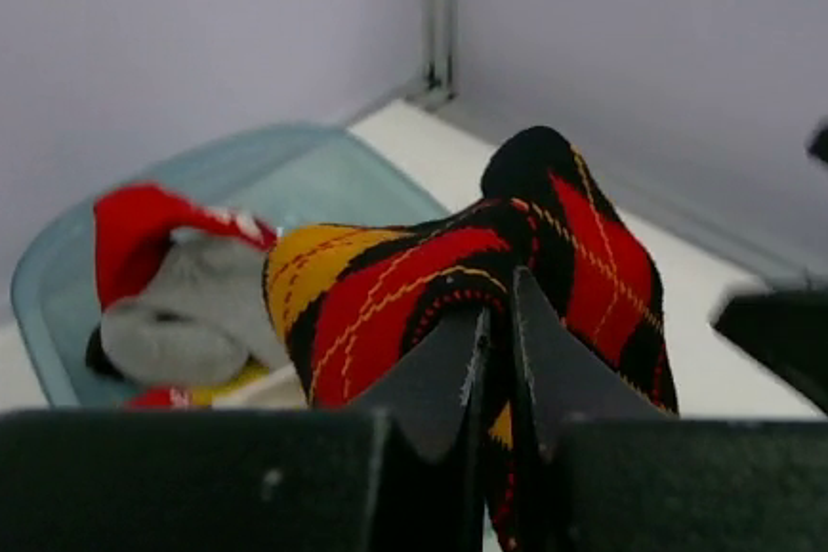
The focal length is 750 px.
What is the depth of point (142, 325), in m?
0.432
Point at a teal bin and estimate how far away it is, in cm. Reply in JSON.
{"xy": [290, 172], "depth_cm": 57.8}
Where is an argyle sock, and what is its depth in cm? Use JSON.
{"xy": [353, 295], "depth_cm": 14.3}
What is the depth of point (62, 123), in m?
0.527
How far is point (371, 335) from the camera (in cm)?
13.2
